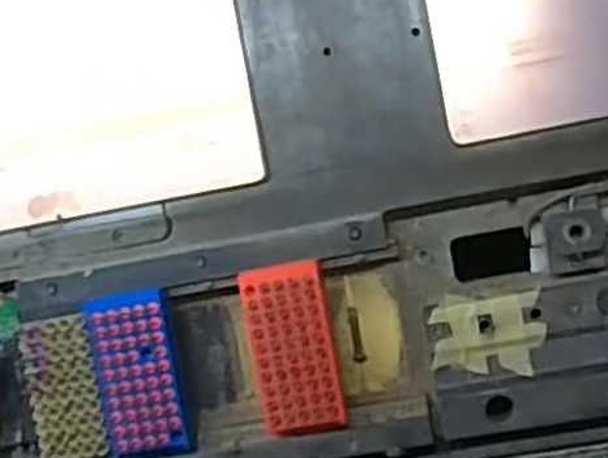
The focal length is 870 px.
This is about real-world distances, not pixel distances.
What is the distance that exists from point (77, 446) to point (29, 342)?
0.080 metres

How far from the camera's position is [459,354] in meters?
0.583

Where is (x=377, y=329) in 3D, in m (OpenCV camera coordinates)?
(0.053, 0.072, 0.623)

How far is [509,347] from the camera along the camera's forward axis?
0.583 meters

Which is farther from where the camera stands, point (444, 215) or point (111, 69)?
point (111, 69)

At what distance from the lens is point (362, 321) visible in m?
0.624

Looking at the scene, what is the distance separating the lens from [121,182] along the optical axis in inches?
24.33

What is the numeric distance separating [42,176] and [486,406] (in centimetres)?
34.7

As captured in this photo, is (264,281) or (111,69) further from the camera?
(111,69)

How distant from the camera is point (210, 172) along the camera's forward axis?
611mm

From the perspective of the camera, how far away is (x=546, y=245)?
58.7cm

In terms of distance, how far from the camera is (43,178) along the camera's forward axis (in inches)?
24.63

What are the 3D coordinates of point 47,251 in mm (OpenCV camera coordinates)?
(-181, 16, 627)

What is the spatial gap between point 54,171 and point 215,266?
0.440 ft

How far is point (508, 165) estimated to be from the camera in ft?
1.883

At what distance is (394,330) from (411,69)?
18.3 centimetres

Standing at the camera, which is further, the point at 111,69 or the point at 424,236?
the point at 111,69

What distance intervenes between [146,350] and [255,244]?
0.103 m

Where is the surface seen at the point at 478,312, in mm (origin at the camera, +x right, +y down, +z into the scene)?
(116, 56, 578)

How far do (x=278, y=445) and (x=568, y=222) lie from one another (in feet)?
0.816

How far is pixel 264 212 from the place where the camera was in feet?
1.998
